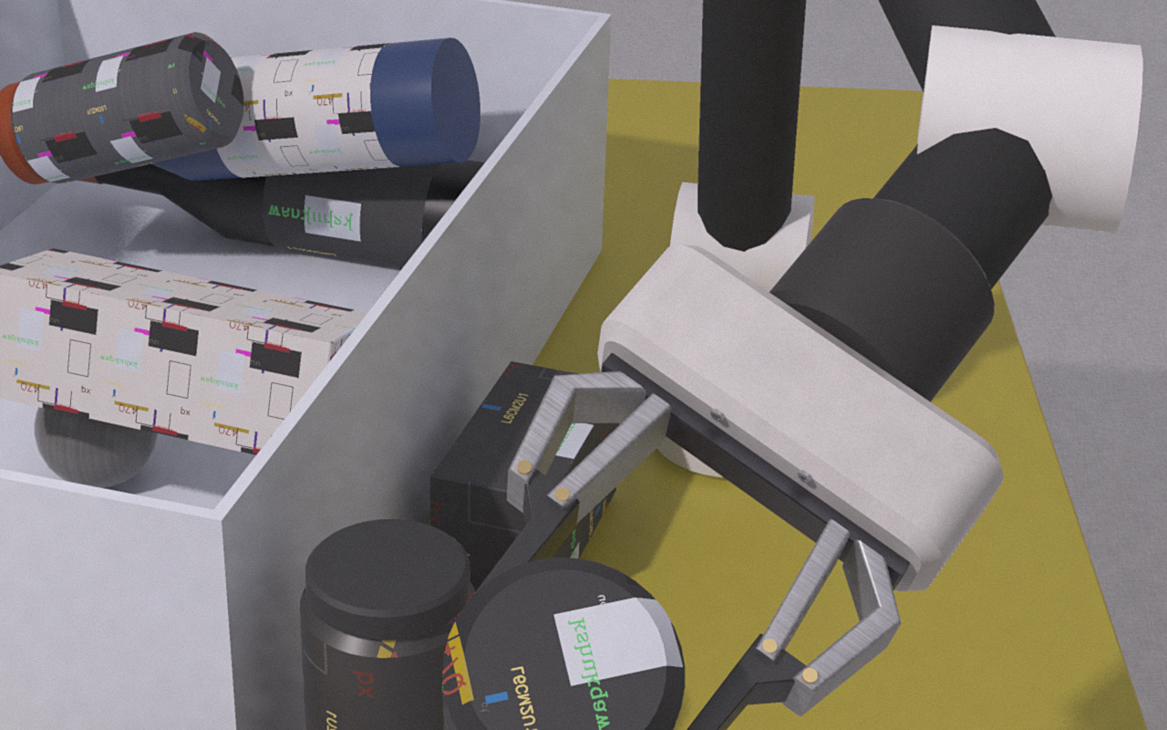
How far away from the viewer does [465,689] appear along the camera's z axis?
1.857 ft

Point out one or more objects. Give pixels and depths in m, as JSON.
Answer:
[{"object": "bottle", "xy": [347, 111], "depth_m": 1.213}, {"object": "box", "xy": [160, 348], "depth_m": 0.991}]

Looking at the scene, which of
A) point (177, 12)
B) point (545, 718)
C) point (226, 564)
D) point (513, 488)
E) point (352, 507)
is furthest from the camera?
point (177, 12)

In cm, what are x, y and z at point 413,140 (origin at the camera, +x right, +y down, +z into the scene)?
(-10.2, -13.5, 120.9)

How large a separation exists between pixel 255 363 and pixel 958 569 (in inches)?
15.25

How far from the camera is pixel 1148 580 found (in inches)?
85.54

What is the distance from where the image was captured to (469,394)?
111.4 cm

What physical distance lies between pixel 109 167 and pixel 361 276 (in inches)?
7.38

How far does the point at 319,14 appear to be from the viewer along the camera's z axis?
52.90 inches

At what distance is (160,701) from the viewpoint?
0.849 m

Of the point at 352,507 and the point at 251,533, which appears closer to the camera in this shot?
the point at 251,533

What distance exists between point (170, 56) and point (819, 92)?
637 millimetres

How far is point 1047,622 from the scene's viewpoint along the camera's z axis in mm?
1035

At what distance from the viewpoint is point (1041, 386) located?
252.4cm

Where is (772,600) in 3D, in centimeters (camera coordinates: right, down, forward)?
(9.8, 12.2, 104.3)

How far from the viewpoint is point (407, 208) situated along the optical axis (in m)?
1.291

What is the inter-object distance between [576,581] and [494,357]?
0.576m

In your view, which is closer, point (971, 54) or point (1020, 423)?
point (971, 54)
